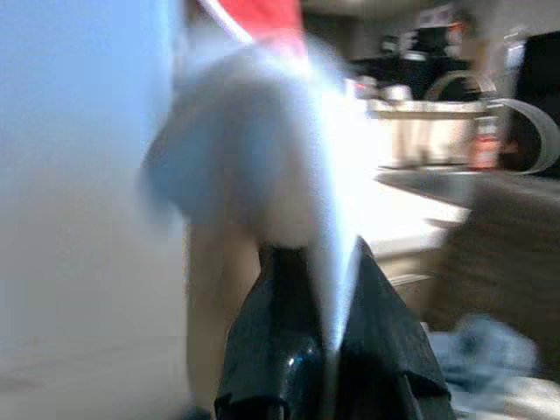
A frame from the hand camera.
Input: Kindly provide the distance between the surface at (316,189) and the surface at (340,227). (Unit: centimeters)
Output: 0.8cm
Input: distance from camera to the surface at (337,312)?
(A) 9.5cm
(B) 6.0cm
(C) 14.9cm
(D) 3.8cm
Output: B
Input: Find the distance between the surface at (318,306) and the camera.
(A) 6.1cm
(B) 3.9cm
Output: A
Input: How far into the scene is the surface at (311,311), counting from the camera?
(A) 8.5cm
(B) 6.0cm
(C) 4.2cm
Output: B
Input: Camera-to-surface at (340,227) range?
(A) 3.7cm
(B) 18.7cm
(C) 6.3cm
(D) 10.9cm
Output: C
Input: Need depth of the surface at (292,273) from the camera.
(A) 6.4cm
(B) 3.0cm
Output: A
Input: what is distance of the surface at (325,366) to the camera
(A) 1.8cm
(B) 5.8cm
(C) 3.3cm
Output: B
